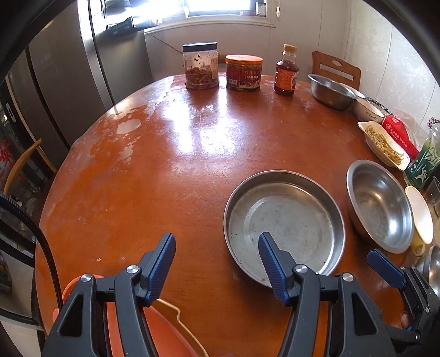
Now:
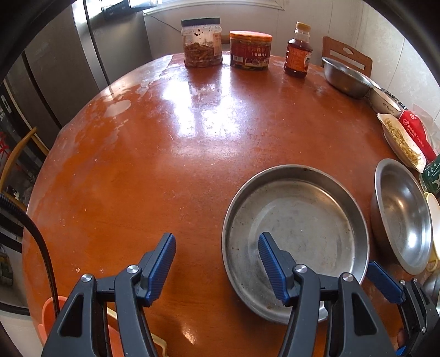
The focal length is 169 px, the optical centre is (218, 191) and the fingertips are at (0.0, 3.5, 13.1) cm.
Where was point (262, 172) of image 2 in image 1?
[251, 177]
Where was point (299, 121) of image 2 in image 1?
[285, 135]
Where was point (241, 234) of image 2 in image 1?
[237, 223]
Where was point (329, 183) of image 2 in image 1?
[308, 183]
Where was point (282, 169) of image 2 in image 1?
[267, 174]
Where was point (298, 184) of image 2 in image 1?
[282, 185]
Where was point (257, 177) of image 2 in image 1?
[247, 181]
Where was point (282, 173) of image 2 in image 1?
[268, 177]
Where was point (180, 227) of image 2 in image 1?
[190, 220]
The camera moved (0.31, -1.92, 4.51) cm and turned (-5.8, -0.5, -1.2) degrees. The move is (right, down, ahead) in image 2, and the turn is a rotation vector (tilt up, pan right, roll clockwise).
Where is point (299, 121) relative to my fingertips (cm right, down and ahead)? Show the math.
Same point in image 1: (285, 135)
Lens distortion: too large to triangulate
Depth ≈ 21.4 cm
Right of the camera ≈ 12.1 cm
Down from the camera ≈ -10.5 cm
From the fingertips = (right, down, depth) − fingertips = (12.1, -10.5, 21.4) − (0.0, 3.5, 13.1) = (12.1, -14.0, 8.3) cm
If I closed now, would that point be between the fingertips? no
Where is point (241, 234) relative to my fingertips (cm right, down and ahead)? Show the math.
Same point in image 1: (237, 223)
Lens distortion: small
Corrected for the turn = (237, 223) rotated by (5.8, 0.5, 1.2) degrees = (238, 206)
Parallax in y = 206 − 234 = -28 px
Pixels from centre = 206 − 191 = 15 px
Depth = (focal length × move down − pixels from centre × move ahead) ÷ parallax = (169 × (-1.92) − 15 × 4.51) ÷ (-28) = (-324.48 − 67.65) ÷ (-28) = -392.13 ÷ (-28) = 14.0 cm
Right of the camera = (x − centre x) × depth ÷ focal length = (241 − 218) × 14.0 ÷ 169 = 1.9 cm
Down from the camera = (y − centre y) × depth ÷ focal length = (234 − 191) × 14.0 ÷ 169 = 3.6 cm
From the fingertips = (right, down, depth) − fingertips = (1.9, 3.6, 14.0) − (0.0, 3.5, 13.1) = (1.9, 0.1, 0.9) cm
If I closed now, would that point be between the fingertips? maybe
